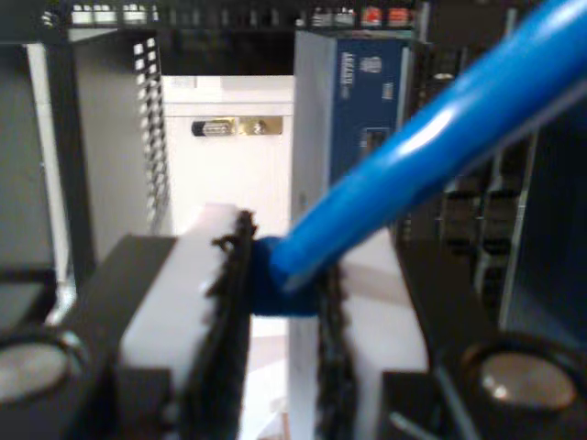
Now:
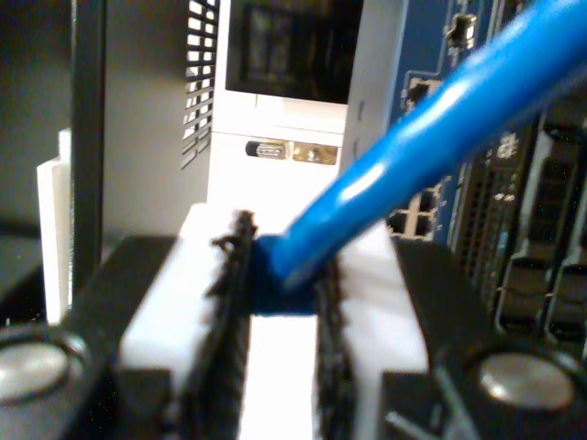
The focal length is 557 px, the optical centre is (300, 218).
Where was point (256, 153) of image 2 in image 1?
[202, 133]
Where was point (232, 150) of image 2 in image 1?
[179, 133]
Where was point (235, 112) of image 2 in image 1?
[175, 95]
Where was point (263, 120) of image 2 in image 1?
[205, 99]
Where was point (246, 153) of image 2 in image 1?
[192, 134]
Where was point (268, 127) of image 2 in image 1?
[211, 106]
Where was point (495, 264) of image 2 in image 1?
hidden
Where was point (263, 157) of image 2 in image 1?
[210, 136]
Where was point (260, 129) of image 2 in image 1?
[204, 108]
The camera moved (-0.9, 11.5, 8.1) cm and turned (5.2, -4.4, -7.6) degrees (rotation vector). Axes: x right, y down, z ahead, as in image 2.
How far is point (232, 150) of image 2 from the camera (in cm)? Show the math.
In image 1: (179, 133)
Lens distortion: small
Corrected for the turn = (179, 133) rotated by (-5.2, 4.4, 7.6) degrees = (233, 173)
Disparity in y = 173 - 150 = 23 px
Pixels from centre = 173 - 218 = -45 px
Depth = (focal length * move down - pixels from centre * move ahead) / disparity = (557 * 11.5 - (-45) * 8.1) / 23 = (6405.5 - (-364.5)) / 23 = 6770 / 23 = 294.3 cm
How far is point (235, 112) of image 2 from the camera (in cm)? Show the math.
In image 1: (175, 95)
Lens distortion: small
Corrected for the turn = (175, 95) rotated by (-5.2, 4.4, 7.6) degrees = (234, 136)
Disparity in y = 136 - 112 = 24 px
Pixels from centre = 136 - 218 = -82 px
Depth = (focal length * move down - pixels from centre * move ahead) / disparity = (557 * 11.5 - (-82) * 8.1) / 24 = (6405.5 - (-664.2)) / 24 = 7069.7 / 24 = 294.6 cm
